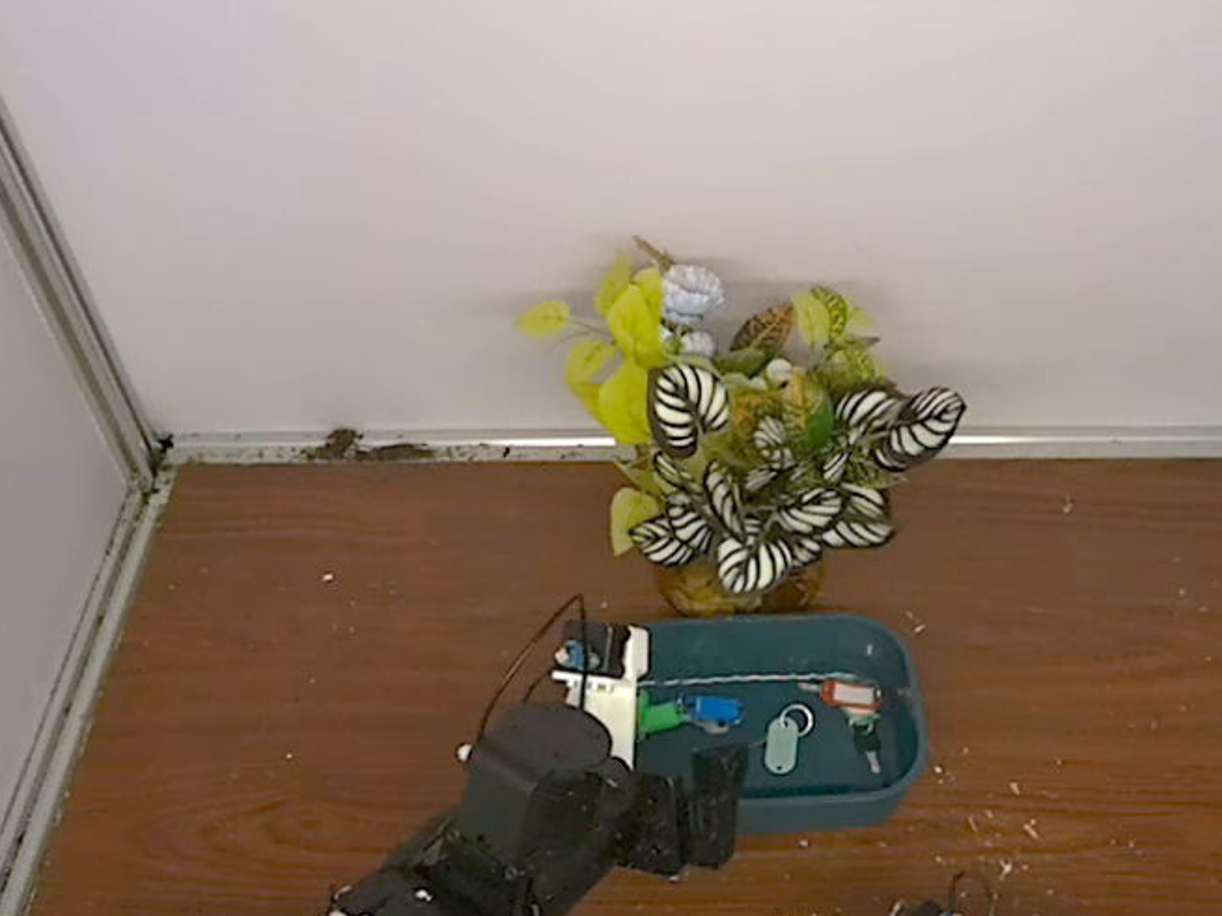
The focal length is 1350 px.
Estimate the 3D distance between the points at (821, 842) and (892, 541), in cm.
23.4
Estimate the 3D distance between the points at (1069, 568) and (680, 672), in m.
0.360
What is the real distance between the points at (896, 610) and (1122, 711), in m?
0.195
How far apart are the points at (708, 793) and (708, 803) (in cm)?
0.6
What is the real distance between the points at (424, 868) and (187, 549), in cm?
62.7
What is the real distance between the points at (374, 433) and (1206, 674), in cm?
78.0
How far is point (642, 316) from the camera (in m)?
0.977
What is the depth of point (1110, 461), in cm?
125.4
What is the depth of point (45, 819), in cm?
103.4
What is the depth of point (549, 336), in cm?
101.5
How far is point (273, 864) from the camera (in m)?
0.974
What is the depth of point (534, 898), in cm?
68.0
